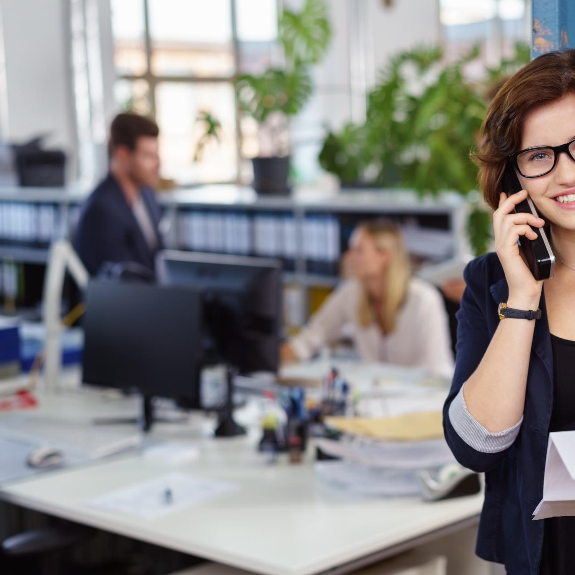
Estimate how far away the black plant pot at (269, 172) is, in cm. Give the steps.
Edge pixels: (271, 156), (271, 194)
Physical size ≈ 20.2 cm
Size in the image = 194 - 156 = 38 px
Focal length ≈ 930 px
Distance = focal length · physical size / size in the image = 930 · 20.2 / 38 = 494.4 cm
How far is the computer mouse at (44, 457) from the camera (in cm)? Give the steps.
Edge pixels: (26, 460), (62, 454)
Physical size ≈ 9.7 cm
Size in the image = √((62 - 26)² + (460 - 454)²) = 36 px
Distance = focal length · physical size / size in the image = 930 · 9.7 / 36 = 250.6 cm
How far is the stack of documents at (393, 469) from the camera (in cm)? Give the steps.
Edge pixels: (318, 448), (452, 455)
Physical size ≈ 31.1 cm
Size in the image = √((452 - 318)² + (455 - 448)²) = 134 px
Distance = focal length · physical size / size in the image = 930 · 31.1 / 134 = 215.8 cm
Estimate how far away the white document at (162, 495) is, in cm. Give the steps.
Edge pixels: (88, 504), (236, 486)
Physical size ≈ 35.1 cm
Size in the image = √((236 - 88)² + (504 - 486)²) = 149 px
Distance = focal length · physical size / size in the image = 930 · 35.1 / 149 = 219.1 cm
